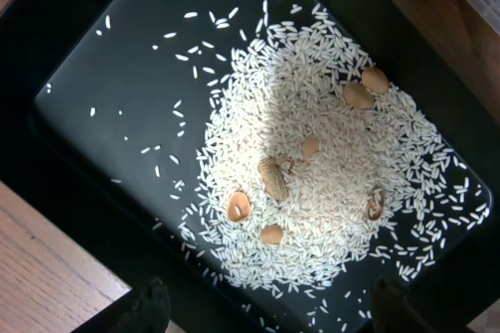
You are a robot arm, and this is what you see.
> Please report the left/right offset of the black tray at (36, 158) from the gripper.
12.9 centimetres left
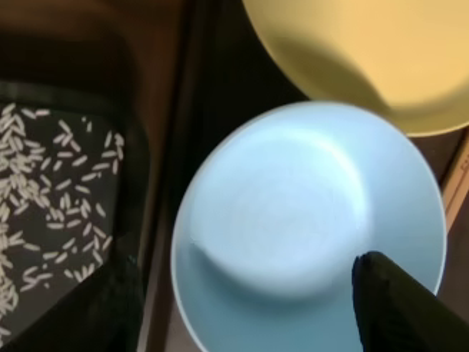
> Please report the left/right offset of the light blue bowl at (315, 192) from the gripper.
3.7 centimetres right
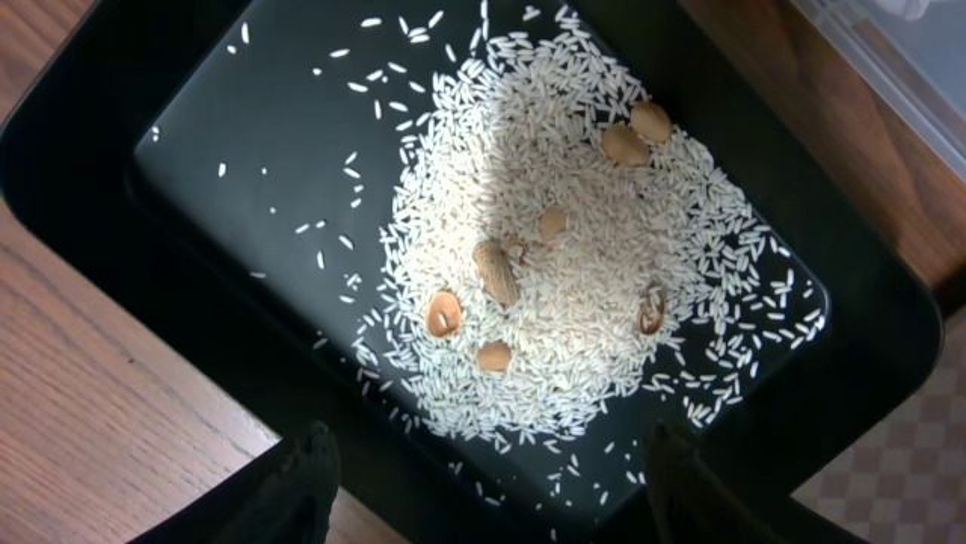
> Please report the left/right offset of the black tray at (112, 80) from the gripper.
12.1 centimetres left
